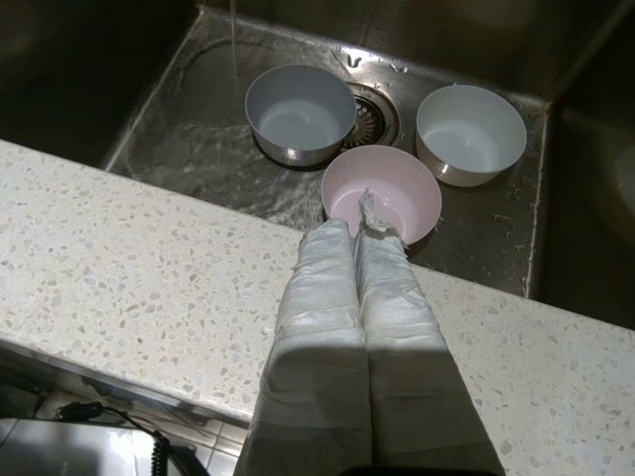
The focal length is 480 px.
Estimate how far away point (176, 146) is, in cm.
55.2
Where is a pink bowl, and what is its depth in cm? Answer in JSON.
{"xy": [376, 168], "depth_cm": 52.7}
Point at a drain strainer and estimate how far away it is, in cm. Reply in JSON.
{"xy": [376, 127], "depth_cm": 57.7}
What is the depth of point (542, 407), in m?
0.208
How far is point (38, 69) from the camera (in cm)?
40.7
